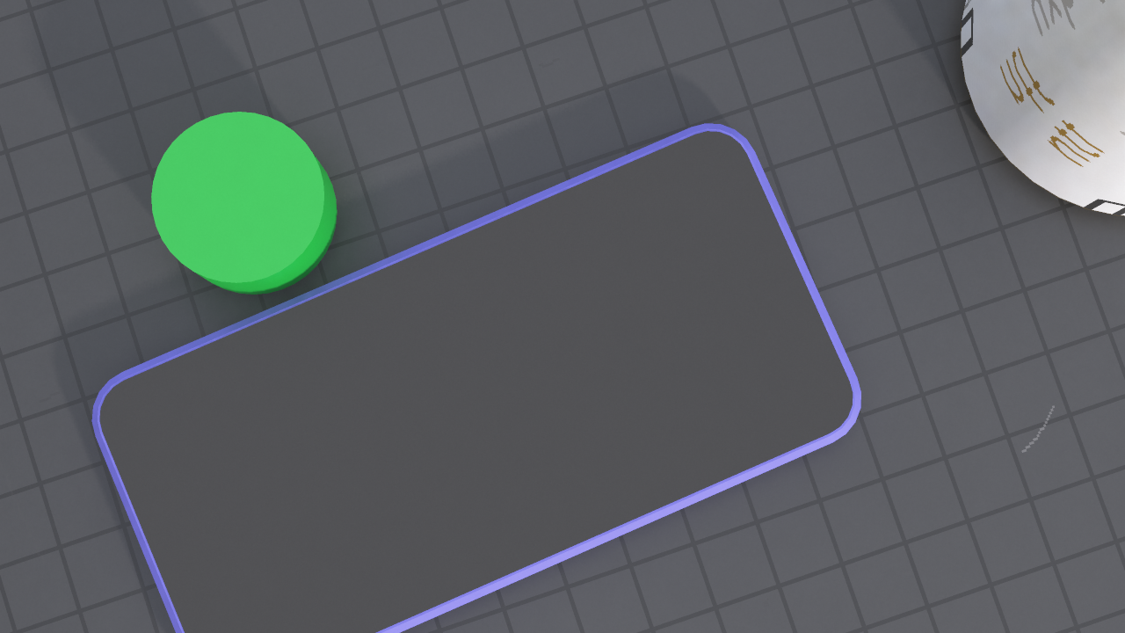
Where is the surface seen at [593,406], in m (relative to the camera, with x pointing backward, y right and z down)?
(-0.385, 0.006, 0.019)

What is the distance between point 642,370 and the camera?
386 millimetres

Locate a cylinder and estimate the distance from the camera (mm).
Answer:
(244, 203), 377 mm

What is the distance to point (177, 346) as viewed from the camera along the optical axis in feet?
1.295

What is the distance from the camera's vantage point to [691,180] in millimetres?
390

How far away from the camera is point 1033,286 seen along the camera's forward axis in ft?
1.299

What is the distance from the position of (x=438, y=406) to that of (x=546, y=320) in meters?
0.029

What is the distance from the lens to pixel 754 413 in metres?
0.385

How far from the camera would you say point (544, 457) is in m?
0.384

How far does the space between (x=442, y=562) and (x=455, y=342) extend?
0.045m

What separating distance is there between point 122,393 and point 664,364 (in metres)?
0.113

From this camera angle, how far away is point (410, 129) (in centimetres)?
39.9

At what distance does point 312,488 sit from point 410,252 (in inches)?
2.08

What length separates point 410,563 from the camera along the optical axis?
1.253ft

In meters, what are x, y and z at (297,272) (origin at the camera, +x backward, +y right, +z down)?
(-0.387, -0.055, -0.009)
